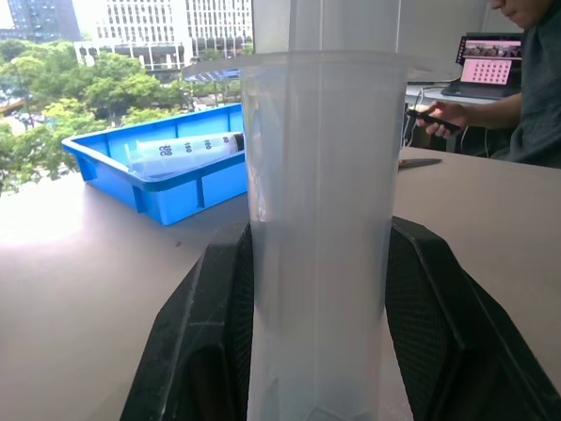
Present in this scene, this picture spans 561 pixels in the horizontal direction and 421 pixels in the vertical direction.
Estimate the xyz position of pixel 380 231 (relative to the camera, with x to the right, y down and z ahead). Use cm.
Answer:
(2.4, 0.5, 8.7)

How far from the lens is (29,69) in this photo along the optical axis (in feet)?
3.481

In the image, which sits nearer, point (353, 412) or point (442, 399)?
point (442, 399)

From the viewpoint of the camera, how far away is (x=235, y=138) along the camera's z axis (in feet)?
1.684

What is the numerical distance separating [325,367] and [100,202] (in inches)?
19.17

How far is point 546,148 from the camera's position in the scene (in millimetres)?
869

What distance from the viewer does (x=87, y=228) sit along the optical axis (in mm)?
437

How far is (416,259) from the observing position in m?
0.077

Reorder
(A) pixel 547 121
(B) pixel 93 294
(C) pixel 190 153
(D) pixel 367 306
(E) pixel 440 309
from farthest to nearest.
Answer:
(A) pixel 547 121
(C) pixel 190 153
(B) pixel 93 294
(D) pixel 367 306
(E) pixel 440 309

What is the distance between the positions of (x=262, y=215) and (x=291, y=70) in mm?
34

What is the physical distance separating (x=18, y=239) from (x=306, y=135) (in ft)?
1.497

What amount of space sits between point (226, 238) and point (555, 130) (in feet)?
3.431

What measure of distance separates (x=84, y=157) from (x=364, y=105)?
0.529 meters

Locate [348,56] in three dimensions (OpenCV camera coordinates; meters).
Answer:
(0.014, -0.031, 0.074)

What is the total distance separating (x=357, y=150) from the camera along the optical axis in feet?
0.262

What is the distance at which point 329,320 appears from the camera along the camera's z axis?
0.090m

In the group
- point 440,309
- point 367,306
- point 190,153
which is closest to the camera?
point 440,309

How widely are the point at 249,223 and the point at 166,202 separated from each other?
0.342m

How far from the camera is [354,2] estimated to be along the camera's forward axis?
0.076 metres

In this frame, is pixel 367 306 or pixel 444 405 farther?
pixel 367 306

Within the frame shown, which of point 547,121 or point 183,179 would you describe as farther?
point 547,121

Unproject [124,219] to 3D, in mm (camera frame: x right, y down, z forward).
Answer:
(-191, 12, 452)

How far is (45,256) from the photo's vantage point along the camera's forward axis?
15.06 inches
